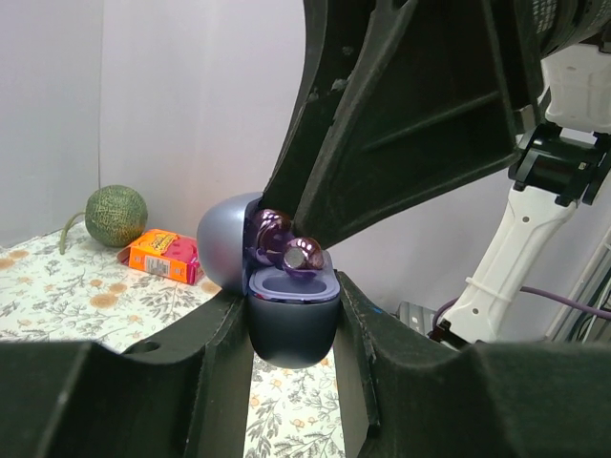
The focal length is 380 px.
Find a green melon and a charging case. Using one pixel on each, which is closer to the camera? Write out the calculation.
Green melon: pixel (115, 212), depth ≈ 70.2 cm
Charging case: pixel (293, 312), depth ≈ 10.0 cm
Depths: 10.0 < 70.2
Closer to the camera: charging case
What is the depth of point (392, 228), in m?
0.742
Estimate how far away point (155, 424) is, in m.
0.052
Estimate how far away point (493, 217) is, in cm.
68.9
